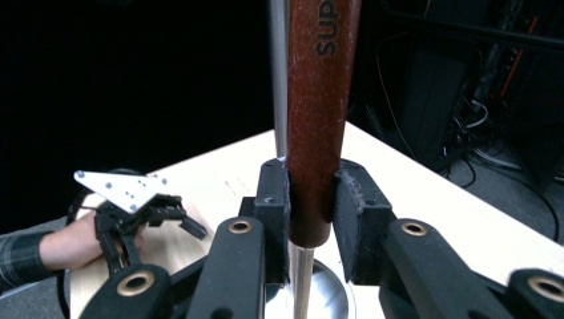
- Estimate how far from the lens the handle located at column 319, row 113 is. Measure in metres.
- Close to 0.079m.
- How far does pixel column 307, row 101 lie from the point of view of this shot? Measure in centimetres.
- The depth is 7.8cm.
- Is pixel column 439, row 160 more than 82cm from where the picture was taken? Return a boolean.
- true
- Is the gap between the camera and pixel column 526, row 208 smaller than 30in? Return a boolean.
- false
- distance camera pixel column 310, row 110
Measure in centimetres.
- 7.9cm or so.
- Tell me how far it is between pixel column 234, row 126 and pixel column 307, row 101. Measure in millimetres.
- Close to 1143mm.
